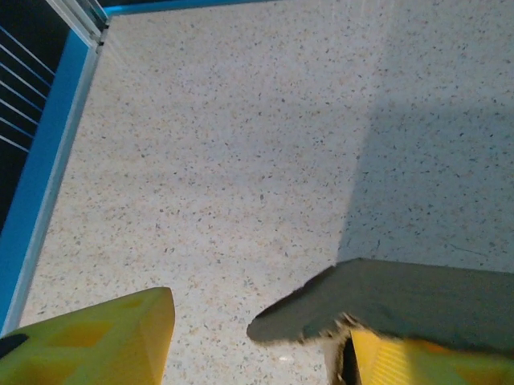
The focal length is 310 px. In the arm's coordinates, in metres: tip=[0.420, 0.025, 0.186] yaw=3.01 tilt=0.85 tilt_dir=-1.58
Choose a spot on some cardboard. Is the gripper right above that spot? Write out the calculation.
Cardboard: pixel (402, 312)
Where the gripper would land: (292, 311)
Gap right in the picture ~ 0.037 m
Gap up in the picture ~ -0.002 m
Picture right, in the arm's axes = (cos(yaw), sin(yaw)) = (cos(3.01), sin(3.01)) = (-0.991, 0.131)
Picture up, in the arm's axes = (-sin(yaw), cos(yaw)) = (-0.131, -0.991)
Move = gap right * picture right + gap up * picture up = 0.037 * (-0.991, 0.131) + (-0.002) * (-0.131, -0.991) = (-0.036, 0.007) m
Target = tip + move = (0.420, 0.025) + (-0.036, 0.007) = (0.384, 0.032) m
Length of the move = sqrt((-0.036)**2 + 0.007**2) = 0.037 m
Lined up (within 0.02 m)? 0.037 >= 0.02, so no
